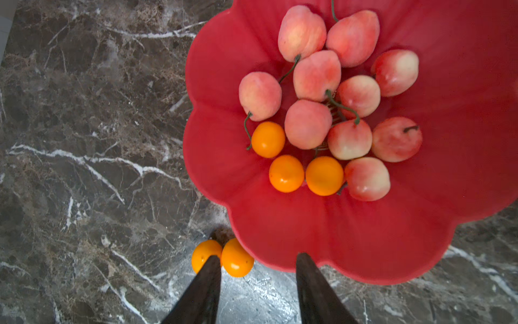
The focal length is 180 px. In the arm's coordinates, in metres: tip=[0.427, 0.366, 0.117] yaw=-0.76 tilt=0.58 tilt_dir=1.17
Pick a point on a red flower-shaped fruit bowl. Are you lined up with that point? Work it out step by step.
Red flower-shaped fruit bowl: at (336, 238)
Spot straight below the gripper: (275, 229)
Offset right in the picture ≈ 0.049 m
Offset up in the picture ≈ -0.004 m
Picture right, in the arm's axes = (cos(yaw), sin(yaw)) = (cos(-0.76), sin(-0.76)) = (0.725, -0.689)
Picture up, in the arm's axes = (-sin(yaw), cos(yaw)) = (0.689, 0.725)
Move = offset right * picture right + offset up * picture up = 0.049 * (0.725, -0.689) + (-0.004) * (0.689, 0.725) = (0.033, -0.037) m
Goal = tip + move = (0.427, 0.366) + (0.033, -0.037) = (0.460, 0.329) m
Distance to move = sqrt(0.033^2 + (-0.037)^2) = 0.050 m
Lined up (within 0.02 m)? 0.050 >= 0.02, so no
